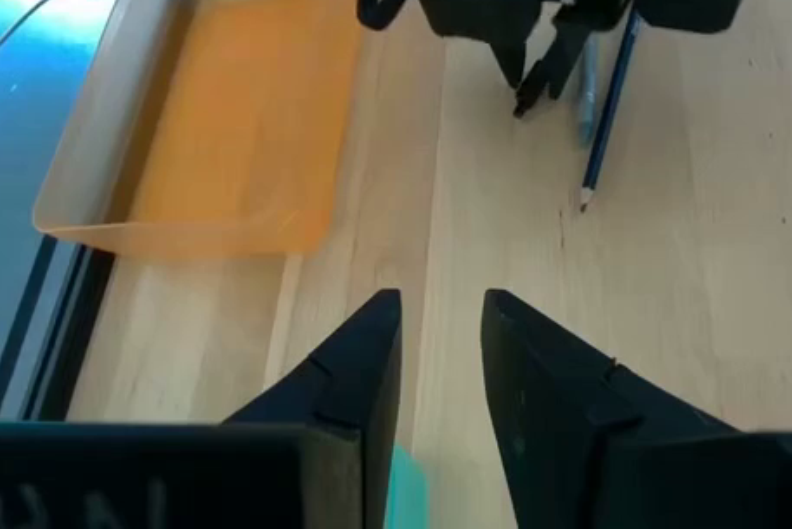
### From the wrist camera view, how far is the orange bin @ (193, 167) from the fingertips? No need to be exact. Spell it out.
thirty-six centimetres

